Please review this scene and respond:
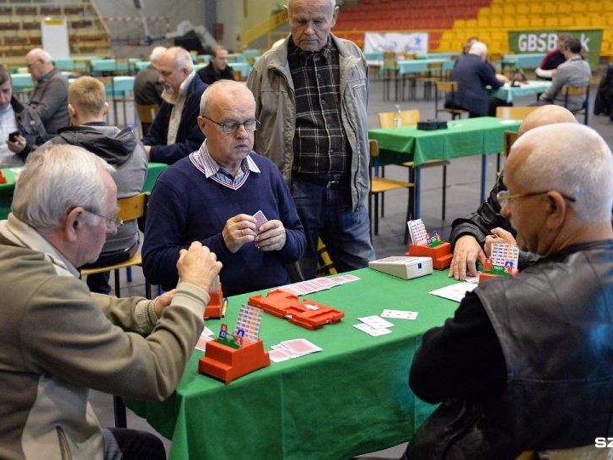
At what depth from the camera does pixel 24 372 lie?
142cm

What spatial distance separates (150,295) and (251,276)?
5.66 feet

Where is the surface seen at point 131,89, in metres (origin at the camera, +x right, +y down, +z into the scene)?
(-2.98, -2.40, 12.48)

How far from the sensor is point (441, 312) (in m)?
2.08

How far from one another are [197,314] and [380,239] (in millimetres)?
4100

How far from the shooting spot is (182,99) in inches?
174

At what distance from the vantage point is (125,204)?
3.61 meters

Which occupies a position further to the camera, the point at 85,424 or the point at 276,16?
the point at 276,16

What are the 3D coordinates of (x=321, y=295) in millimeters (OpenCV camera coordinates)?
(45, 197, 2237)

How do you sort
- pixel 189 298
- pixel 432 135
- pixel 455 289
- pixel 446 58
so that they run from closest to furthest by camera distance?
pixel 189 298 → pixel 455 289 → pixel 432 135 → pixel 446 58

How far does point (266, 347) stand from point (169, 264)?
714 mm

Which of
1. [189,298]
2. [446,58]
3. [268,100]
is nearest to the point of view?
[189,298]

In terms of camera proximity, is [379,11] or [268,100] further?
[379,11]

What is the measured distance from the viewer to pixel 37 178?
4.91 ft

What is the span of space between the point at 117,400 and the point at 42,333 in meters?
0.73

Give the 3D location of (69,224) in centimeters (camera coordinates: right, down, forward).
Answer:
(-49, -1, 152)

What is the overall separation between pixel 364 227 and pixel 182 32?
22.0 metres

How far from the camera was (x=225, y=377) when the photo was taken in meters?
1.64

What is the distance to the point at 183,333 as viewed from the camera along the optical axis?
1.61 m

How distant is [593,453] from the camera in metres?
1.45

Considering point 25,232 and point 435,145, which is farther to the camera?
point 435,145

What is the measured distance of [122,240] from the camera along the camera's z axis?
376 cm

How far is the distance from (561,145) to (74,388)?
3.53 feet
